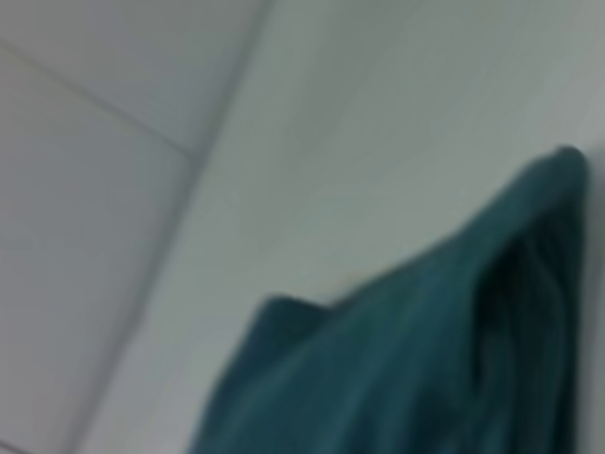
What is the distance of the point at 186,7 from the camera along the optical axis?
45.83 inches

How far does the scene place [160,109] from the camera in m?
1.116

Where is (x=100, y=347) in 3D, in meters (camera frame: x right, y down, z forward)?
(-0.203, 0.121, 0.992)

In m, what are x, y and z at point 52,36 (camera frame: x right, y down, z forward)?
(-0.271, -0.207, 1.074)

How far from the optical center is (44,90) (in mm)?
1052

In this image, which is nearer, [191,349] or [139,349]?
[191,349]

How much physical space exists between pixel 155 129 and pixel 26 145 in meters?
0.148

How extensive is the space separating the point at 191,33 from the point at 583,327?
0.859 meters

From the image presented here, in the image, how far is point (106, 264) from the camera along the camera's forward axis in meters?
1.029

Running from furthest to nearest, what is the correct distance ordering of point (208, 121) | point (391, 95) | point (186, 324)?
point (208, 121) → point (186, 324) → point (391, 95)

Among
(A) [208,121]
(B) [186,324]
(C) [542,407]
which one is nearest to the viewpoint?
(C) [542,407]

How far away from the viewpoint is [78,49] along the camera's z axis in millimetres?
1084

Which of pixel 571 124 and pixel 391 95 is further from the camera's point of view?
pixel 391 95

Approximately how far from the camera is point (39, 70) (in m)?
1.057

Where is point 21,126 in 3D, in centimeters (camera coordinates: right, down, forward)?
(-29.2, -10.5, 102.9)

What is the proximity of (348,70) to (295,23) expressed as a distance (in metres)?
0.254

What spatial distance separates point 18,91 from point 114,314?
0.841 ft

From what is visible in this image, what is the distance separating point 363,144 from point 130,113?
0.481 meters

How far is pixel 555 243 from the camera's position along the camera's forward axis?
413 millimetres

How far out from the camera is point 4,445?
36.35 inches

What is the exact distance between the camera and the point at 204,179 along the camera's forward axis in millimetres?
1015

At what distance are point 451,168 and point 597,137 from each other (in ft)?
0.382

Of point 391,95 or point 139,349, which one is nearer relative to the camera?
point 391,95
